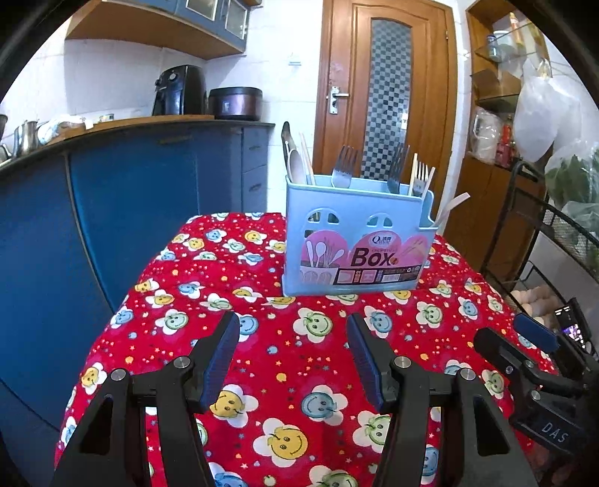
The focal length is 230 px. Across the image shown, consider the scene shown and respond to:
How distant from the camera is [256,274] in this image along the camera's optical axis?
0.323 m

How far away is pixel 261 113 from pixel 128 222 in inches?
40.39

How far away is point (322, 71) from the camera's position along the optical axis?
1036 mm

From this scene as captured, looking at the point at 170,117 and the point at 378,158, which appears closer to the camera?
the point at 170,117

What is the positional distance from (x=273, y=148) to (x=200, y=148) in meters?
0.758

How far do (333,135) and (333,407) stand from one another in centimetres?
138.5

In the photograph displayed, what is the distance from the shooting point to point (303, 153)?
0.243m

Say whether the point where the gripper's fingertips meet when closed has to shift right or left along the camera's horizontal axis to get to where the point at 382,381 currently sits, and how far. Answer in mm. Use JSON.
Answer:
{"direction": "right", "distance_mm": 30}

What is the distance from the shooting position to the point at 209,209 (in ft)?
2.870

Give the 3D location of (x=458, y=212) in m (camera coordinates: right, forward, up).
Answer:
(0.932, 1.067, 0.255)

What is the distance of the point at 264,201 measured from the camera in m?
1.513

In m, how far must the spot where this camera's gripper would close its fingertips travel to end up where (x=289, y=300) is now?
0.126

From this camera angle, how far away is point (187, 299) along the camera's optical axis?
25.9 centimetres

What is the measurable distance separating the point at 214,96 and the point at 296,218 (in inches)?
46.95

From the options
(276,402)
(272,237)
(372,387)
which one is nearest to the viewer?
(372,387)

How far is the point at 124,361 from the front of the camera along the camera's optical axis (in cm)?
16.3

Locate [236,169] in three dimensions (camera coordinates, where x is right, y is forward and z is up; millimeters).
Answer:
(-280, 1029, 415)

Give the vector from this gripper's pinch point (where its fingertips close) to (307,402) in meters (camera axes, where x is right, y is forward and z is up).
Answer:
(0.010, 0.031, -0.084)

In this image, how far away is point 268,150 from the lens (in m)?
1.377

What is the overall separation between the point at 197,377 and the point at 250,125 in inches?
47.91

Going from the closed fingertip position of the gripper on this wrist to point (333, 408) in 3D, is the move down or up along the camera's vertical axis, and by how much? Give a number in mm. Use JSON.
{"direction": "down", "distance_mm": 87}

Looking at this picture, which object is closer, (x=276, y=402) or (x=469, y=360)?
(x=276, y=402)

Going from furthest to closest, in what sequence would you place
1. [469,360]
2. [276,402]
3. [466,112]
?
1. [466,112]
2. [469,360]
3. [276,402]

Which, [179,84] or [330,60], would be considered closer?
[179,84]

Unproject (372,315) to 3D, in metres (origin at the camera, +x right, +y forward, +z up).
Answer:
(0.087, 0.243, -0.065)

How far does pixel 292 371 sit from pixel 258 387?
3.4cm

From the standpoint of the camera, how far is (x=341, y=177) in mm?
263
